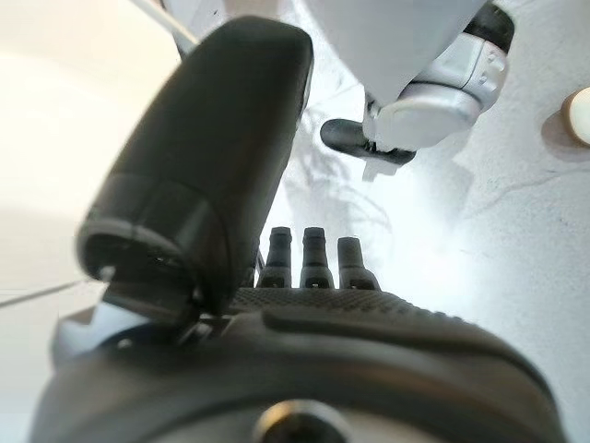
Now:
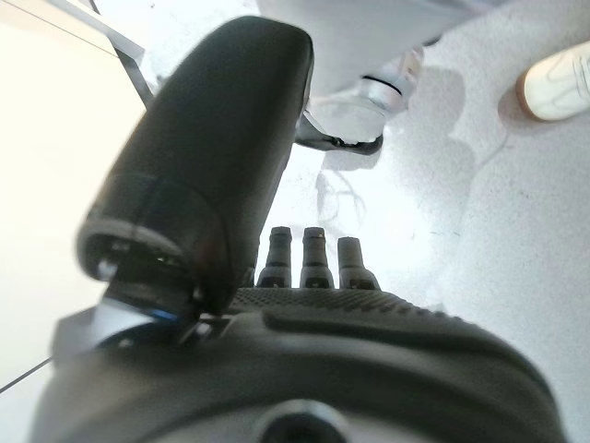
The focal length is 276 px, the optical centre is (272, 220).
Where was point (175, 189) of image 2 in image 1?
on the gripper
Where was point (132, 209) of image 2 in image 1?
on the gripper
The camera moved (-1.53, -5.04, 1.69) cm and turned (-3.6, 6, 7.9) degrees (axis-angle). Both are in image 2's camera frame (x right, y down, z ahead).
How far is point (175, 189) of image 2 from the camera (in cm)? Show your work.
Match in image 1: it moves with the camera, so can't triangulate
Depth ≈ 5.0 cm
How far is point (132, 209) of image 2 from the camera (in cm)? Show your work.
Match in image 1: it moves with the camera, so can't triangulate
Depth ≈ 4.8 cm
